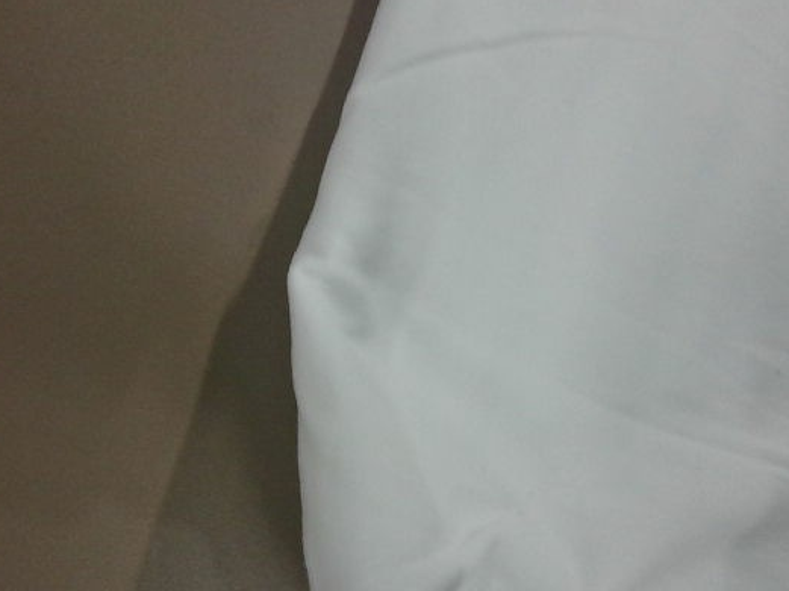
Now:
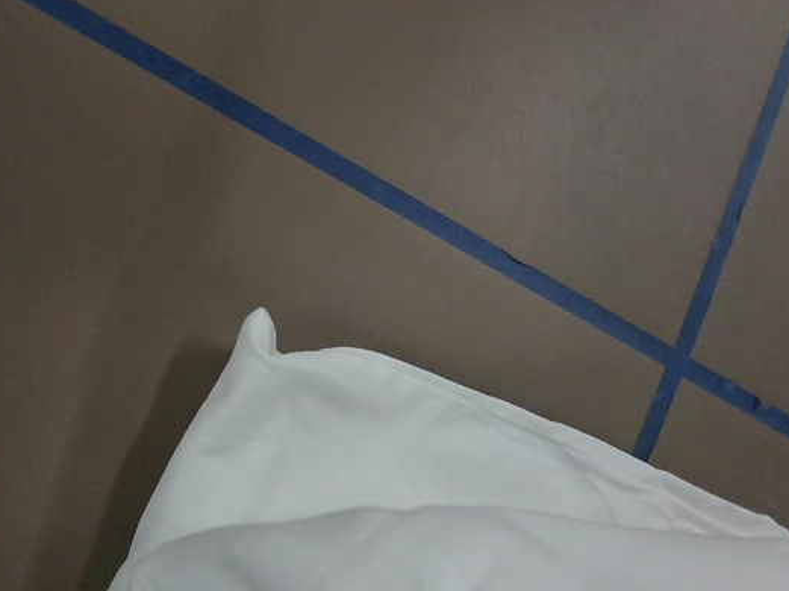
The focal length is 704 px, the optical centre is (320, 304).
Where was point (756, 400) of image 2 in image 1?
out of view
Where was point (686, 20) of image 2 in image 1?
out of view
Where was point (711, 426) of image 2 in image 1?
out of view
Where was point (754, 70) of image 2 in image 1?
out of view
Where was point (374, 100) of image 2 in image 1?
out of view
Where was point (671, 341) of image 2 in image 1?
out of view
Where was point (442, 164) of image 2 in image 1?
out of view
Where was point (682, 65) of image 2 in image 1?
out of view
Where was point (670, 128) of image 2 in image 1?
out of view
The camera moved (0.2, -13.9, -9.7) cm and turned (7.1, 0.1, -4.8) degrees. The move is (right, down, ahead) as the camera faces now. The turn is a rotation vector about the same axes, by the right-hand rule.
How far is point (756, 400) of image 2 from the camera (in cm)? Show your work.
Match in image 1: out of view, so can't triangulate
Depth ≈ 33.9 cm
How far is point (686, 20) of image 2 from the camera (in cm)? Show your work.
Match in image 1: out of view, so can't triangulate
Depth ≈ 34.1 cm
